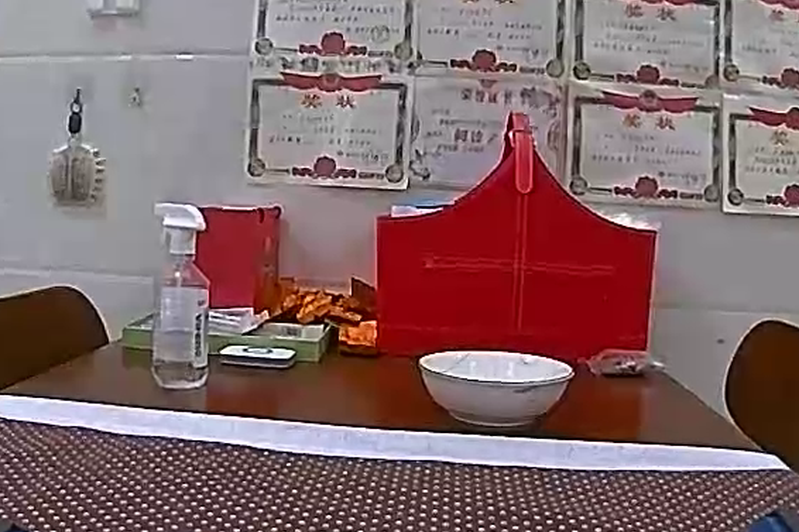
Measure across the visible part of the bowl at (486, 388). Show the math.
True span: about 14.8 cm
Edge pixels: (425, 384), (563, 395)
Apparent span = sqrt((563 - 425)^2 + (395 - 384)^2) = 138 px
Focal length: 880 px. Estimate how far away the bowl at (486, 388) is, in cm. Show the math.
Distance from the camera = focal length * true span / apparent span = 880 * 14.8 / 138 = 94.4 cm
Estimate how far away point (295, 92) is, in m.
1.485
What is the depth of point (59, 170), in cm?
152.6
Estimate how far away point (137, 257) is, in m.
1.529
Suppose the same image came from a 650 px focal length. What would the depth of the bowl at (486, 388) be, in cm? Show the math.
Distance from the camera = focal length * true span / apparent span = 650 * 14.8 / 138 = 69.7 cm
